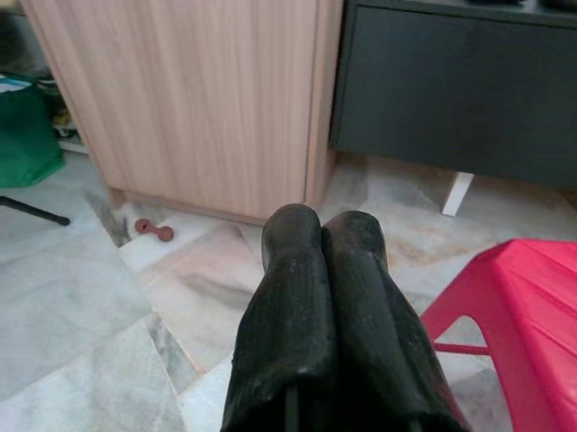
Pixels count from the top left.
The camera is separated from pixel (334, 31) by sixty-three centimetres.
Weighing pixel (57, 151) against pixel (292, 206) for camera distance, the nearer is pixel (292, 206).
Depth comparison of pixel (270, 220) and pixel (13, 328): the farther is pixel (13, 328).
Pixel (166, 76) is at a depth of sixty-six centimetres.
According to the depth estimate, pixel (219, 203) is eighty-five centimetres from the camera.
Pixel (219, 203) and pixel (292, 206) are seventy-seven centimetres apart.
